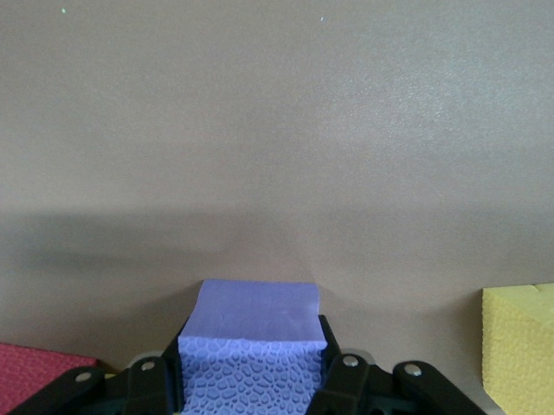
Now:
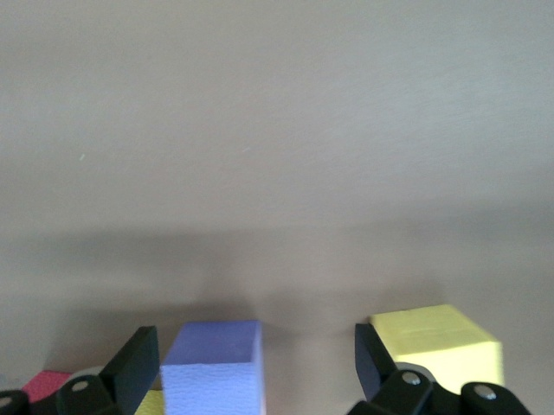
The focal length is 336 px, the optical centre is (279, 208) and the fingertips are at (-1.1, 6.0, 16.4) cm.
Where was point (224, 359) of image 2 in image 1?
[280, 333]
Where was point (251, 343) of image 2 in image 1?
[309, 312]
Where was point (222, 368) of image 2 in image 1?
[279, 349]
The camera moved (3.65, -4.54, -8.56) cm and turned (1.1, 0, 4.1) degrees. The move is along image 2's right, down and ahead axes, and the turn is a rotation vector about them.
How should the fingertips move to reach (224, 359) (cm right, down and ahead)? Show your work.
Match in image 1: (280, 333)
Lens distortion: small
Without the rotation = (280, 333) rotated by (-1.1, 0, -4.1) degrees = (289, 340)
Parallax in x = 289 - 224 = 65 px
Pixels from centre = 289 - 279 = 10 px
Depth = (focal length * move right - pixels from centre * move ahead) / parallax = (336 * 3.65 - 10 * (-8.56)) / 65 = (1226.4 - (-85.6)) / 65 = 1312 / 65 = 20.2 cm
Right of the camera = (x - centre x) * depth / focal length = (224 - 279) * 20.2 / 336 = -3.3 cm
Down from the camera = (y - centre y) * depth / focal length = (359 - 208) * 20.2 / 336 = 9.1 cm
Offset = (right, down, depth) - fingertips = (-3.3, 9.1, 20.2) - (-1.1, 6.0, 16.4) = (-2.2, 3.1, 3.8) cm
Between the fingers? no
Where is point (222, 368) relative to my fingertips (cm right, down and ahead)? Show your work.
Match in image 1: (279, 349)
Lens distortion: small
Without the rotation = (279, 349) rotated by (-1.1, 0, -4.1) degrees = (289, 356)
Parallax in x = 289 - 222 = 67 px
Pixels from centre = 289 - 279 = 10 px
Depth = (focal length * move right - pixels from centre * move ahead) / parallax = (336 * 3.65 - 10 * (-8.56)) / 67 = (1226.4 - (-85.6)) / 67 = 1312 / 67 = 19.6 cm
Right of the camera = (x - centre x) * depth / focal length = (222 - 279) * 19.6 / 336 = -3.3 cm
Down from the camera = (y - centre y) * depth / focal length = (368 - 208) * 19.6 / 336 = 9.3 cm
Offset = (right, down, depth) - fingertips = (-3.3, 9.3, 19.6) - (-1.1, 6.0, 16.4) = (-2.2, 3.3, 3.2) cm
Between the fingers? no
